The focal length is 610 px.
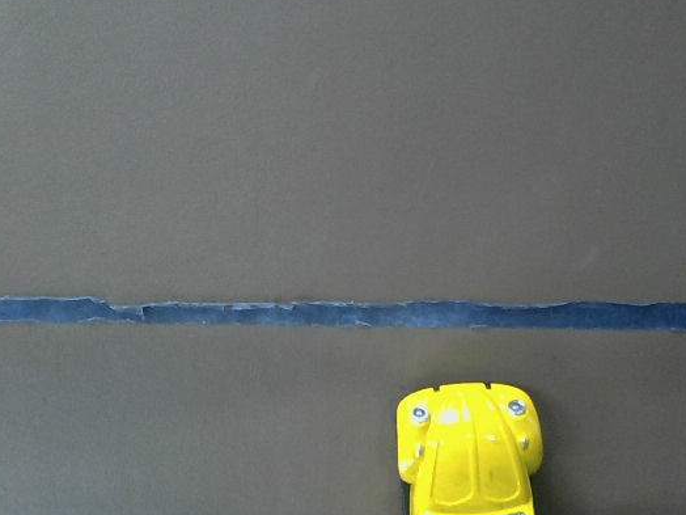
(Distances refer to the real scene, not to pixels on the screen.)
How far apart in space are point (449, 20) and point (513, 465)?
140 millimetres

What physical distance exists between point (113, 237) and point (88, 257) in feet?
0.036

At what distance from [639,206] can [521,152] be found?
4.3 centimetres

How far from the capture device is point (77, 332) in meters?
0.212

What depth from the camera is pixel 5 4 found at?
0.192 metres

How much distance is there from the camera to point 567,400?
0.211 m

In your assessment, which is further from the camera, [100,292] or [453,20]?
[100,292]

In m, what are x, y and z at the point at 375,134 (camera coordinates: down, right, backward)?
(-0.040, 0.010, -0.195)

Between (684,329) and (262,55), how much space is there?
16.7 centimetres

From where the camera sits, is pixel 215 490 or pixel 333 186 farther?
pixel 215 490

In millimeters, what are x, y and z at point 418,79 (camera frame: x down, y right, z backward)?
(-56, 24, -192)

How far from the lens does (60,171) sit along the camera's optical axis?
0.201m

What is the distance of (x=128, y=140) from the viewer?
0.652 ft

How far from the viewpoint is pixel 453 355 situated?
20.9 centimetres

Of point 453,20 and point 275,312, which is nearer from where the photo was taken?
point 453,20

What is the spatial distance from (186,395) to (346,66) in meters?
0.124

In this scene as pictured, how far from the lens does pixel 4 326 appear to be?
213mm

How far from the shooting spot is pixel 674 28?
0.609ft

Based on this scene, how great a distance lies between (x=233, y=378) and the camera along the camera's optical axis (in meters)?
0.213

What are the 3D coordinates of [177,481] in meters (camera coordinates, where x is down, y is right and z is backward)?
(0.081, -0.060, -0.222)

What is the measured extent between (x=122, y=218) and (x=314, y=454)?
10.5 centimetres
